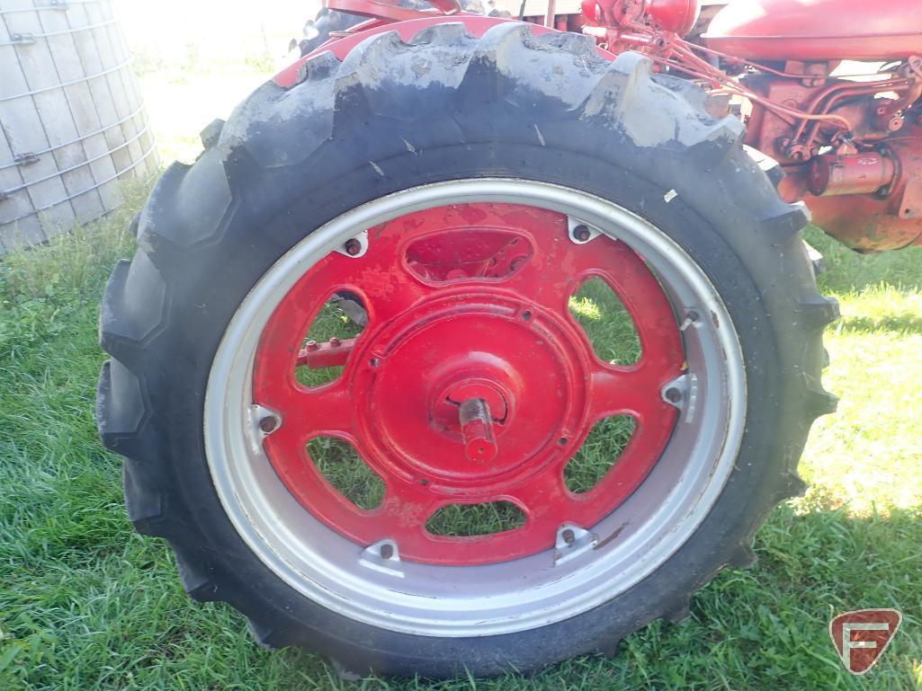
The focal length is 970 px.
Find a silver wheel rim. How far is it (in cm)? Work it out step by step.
Pixel: (506, 580)
Edges: (222, 503), (742, 400)
Size in the image = sqrt((742 - 222)^2 + (503 - 400)^2) = 530 px
Actual size: about 99.0 cm
Depth = focal length * actual size / size in the image = 970 * 99.0 / 530 = 181.2 cm
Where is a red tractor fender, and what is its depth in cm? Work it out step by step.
Pixel: (405, 33)
Edges: (272, 77), (610, 52)
Size in the image = sqrt((610 - 272)^2 + (77 - 52)^2) = 339 px
Actual size: about 70.2 cm
Depth = focal length * actual size / size in the image = 970 * 70.2 / 339 = 200.9 cm
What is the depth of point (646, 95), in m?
1.57
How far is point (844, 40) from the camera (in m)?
2.16
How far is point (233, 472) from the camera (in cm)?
170.6
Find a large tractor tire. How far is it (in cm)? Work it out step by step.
Pixel: (464, 355)
Edges: (99, 421), (812, 283)
Size in the image = sqrt((812 - 99)^2 + (421 - 283)^2) = 726 px
Actual size: about 131.1 cm
Depth = focal length * actual size / size in the image = 970 * 131.1 / 726 = 175.2 cm
